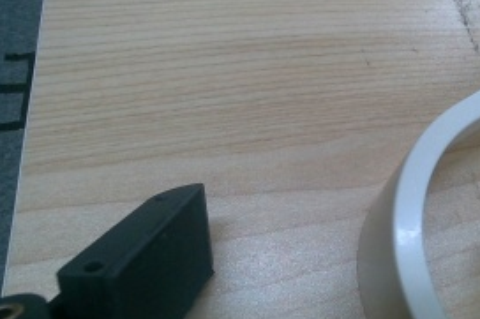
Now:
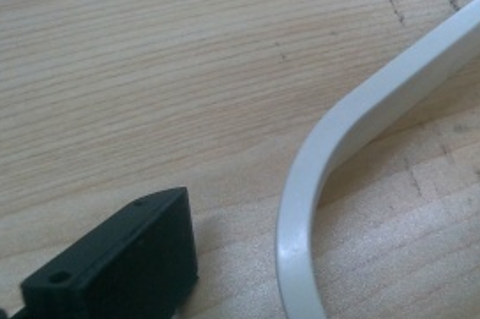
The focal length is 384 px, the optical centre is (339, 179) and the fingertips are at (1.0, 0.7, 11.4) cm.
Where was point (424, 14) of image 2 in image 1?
out of view
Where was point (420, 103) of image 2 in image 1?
out of view
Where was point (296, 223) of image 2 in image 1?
[413, 206]
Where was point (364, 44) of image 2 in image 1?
[442, 64]
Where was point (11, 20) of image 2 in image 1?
out of view
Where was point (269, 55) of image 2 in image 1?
[354, 60]
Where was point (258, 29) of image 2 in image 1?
[346, 34]
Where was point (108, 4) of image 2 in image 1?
out of view
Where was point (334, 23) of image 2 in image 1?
[416, 41]
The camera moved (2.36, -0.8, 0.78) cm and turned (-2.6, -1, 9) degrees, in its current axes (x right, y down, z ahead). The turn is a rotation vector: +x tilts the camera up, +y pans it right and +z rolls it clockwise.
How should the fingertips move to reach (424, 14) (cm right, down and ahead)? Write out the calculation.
Match in image 1: out of view, so can't triangulate
Estimated depth: about 13.3 cm
Right of the camera = (x - centre x) * depth / focal length = (424 - 339) * 13.3 / 384 = 2.9 cm
Down from the camera = (y - centre y) * depth / focal length = (14 - 179) * 13.3 / 384 = -5.7 cm
From the fingertips = (right, down, depth) - fingertips = (2.9, -5.7, 13.3) - (1.0, 0.7, 11.4) = (1.9, -6.4, 1.9) cm
Between the fingers? no
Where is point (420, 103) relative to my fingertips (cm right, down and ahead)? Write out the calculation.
Match in image 1: out of view, so can't triangulate
Estimated depth: about 11.9 cm
Right of the camera = (x - centre x) * depth / focal length = (420 - 339) * 11.9 / 384 = 2.5 cm
Down from the camera = (y - centre y) * depth / focal length = (103 - 179) * 11.9 / 384 = -2.4 cm
From the fingertips = (right, down, depth) - fingertips = (2.5, -2.4, 11.9) - (1.0, 0.7, 11.4) = (1.5, -3.1, 0.5) cm
Between the fingers? no
